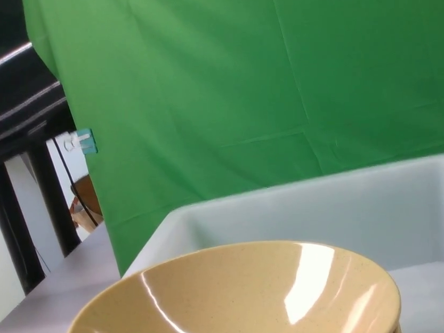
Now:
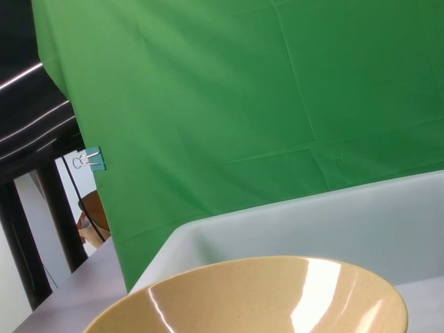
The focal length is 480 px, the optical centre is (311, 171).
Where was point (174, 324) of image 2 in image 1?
[167, 309]
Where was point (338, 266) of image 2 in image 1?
[332, 251]
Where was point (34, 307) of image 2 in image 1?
[27, 292]
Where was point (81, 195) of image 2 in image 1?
[74, 179]
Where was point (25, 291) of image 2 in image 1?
[18, 276]
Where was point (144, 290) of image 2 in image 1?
[137, 275]
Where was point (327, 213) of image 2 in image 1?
[321, 198]
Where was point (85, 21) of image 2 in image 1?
[74, 0]
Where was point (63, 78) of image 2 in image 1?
[53, 58]
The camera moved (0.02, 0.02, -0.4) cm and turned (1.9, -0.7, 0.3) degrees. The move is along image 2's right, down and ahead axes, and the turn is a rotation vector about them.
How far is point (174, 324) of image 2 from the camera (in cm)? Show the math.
Same point in image 1: (167, 309)
Lens distortion: small
Without the rotation = (167, 309) rotated by (-1.9, 0.7, -0.3) degrees = (173, 327)
Shift in y = 327 − 324 = 3 px, too small to triangulate
Depth ≈ 40.1 cm
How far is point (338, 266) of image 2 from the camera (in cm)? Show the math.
Same point in image 1: (332, 251)
Lens distortion: small
Without the rotation = (332, 251) rotated by (-1.9, 0.7, -0.3) degrees = (338, 267)
Shift in y = 267 − 266 = 1 px, too small to triangulate
Depth ≈ 41.4 cm
